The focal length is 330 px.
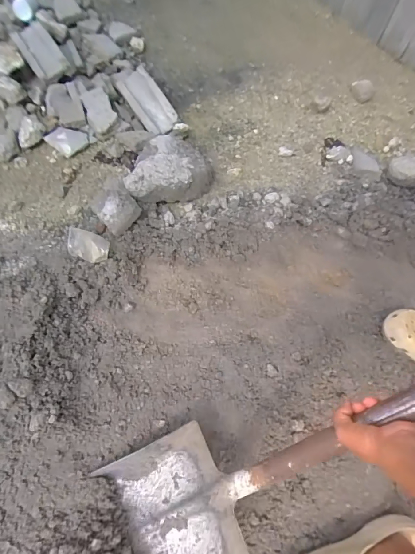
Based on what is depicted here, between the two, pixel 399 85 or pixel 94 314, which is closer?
pixel 94 314

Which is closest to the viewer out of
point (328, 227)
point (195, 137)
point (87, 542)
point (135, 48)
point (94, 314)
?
point (87, 542)

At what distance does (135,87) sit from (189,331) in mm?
739

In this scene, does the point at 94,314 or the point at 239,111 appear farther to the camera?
the point at 239,111

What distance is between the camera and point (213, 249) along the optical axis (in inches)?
32.76

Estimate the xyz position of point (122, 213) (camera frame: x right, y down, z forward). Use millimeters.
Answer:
(-200, -149, 783)

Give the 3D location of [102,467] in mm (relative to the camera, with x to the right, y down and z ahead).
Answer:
(-191, 346, 608)

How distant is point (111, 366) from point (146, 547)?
0.320 m

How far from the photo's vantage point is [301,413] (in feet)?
2.275

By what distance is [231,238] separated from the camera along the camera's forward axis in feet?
2.745

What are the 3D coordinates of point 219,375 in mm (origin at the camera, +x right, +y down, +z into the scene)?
(26, 210, 716)

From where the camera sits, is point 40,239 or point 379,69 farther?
point 379,69

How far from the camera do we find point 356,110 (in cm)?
108.0

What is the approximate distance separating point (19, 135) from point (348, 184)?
3.017 ft

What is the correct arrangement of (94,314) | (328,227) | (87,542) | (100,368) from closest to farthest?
(87,542) < (100,368) < (94,314) < (328,227)

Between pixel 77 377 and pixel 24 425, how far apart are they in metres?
0.120

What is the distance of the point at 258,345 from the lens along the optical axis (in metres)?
0.753

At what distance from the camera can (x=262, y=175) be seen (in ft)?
3.064

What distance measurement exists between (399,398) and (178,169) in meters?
0.670

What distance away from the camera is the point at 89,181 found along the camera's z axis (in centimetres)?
90.9

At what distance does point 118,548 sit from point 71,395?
0.264 metres

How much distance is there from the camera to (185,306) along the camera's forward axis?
0.789m

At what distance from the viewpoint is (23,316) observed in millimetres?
726
